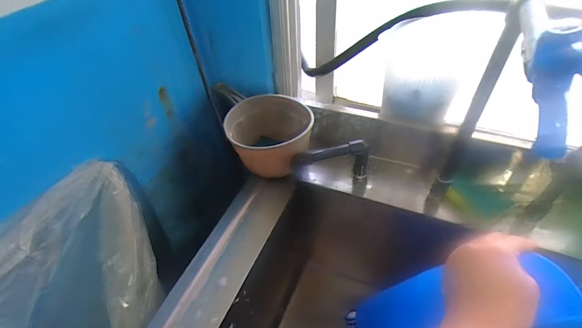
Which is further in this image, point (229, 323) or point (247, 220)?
point (247, 220)

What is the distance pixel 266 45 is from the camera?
65.2cm

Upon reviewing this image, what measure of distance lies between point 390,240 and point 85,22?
734 millimetres

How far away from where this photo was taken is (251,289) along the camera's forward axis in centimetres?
55.3

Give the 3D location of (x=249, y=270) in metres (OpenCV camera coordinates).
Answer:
(-0.069, 0.177, 0.531)

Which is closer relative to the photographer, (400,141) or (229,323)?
(229,323)

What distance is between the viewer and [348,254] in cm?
82.5

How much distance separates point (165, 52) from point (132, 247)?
1.166ft

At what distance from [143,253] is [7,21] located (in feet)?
1.289

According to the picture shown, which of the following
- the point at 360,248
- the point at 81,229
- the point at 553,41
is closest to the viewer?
the point at 553,41

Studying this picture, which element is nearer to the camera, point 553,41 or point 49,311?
point 553,41

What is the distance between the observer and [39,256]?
17.99 inches

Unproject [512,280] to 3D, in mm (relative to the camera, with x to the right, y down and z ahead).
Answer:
(194, 102, 278)

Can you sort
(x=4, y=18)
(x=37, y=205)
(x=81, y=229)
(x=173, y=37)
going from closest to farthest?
(x=4, y=18)
(x=37, y=205)
(x=81, y=229)
(x=173, y=37)

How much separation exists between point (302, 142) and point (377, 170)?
0.601ft

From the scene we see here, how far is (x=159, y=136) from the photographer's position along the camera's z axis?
0.630 metres

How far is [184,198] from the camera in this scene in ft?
2.489

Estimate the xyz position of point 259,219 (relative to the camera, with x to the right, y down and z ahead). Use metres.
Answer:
(-0.058, 0.102, 0.587)

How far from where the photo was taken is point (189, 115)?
2.234 ft

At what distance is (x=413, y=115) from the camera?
0.594 meters

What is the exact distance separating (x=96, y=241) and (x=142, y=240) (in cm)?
7.2

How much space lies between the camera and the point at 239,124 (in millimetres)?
682

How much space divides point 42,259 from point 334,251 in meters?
0.613
